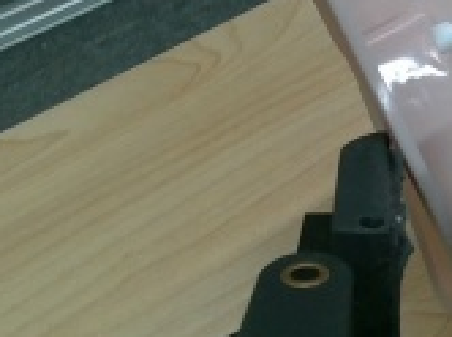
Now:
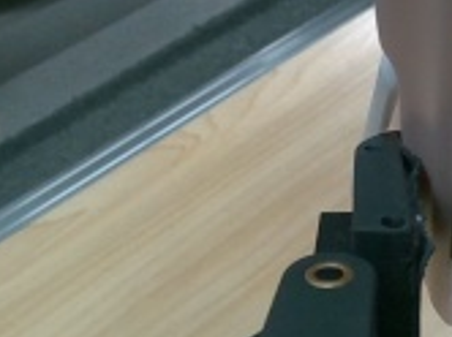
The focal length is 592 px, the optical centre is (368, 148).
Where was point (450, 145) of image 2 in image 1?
moved
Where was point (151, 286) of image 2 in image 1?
[150, 254]
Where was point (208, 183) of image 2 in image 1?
[228, 123]
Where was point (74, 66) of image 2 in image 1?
out of view
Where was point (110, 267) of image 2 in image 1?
[98, 218]
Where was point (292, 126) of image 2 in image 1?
[340, 62]
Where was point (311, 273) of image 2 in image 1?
on the gripper
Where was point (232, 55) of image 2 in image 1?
out of view
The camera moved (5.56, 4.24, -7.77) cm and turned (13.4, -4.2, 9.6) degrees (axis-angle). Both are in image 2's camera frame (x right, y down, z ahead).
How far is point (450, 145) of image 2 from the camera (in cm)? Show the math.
Same point in image 1: it moved, so can't triangulate
Estimated depth ≈ 9.2 cm
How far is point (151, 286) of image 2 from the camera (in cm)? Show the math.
Same point in image 1: (150, 254)
Lens distortion: small
Without the rotation = (150, 254) rotated by (-13.4, 4.2, -9.6) degrees = (217, 435)
Shift in y = 435 - 286 = 149 px
Pixels from centre = 435 - 148 = 287 px
Depth = (focal length × move down - pixels from centre × move ahead) / shift = (592 × 4.24 - 287 × (-7.77)) / 149 = (2510.08 - (-2229.99)) / 149 = 4740.07 / 149 = 31.8 cm
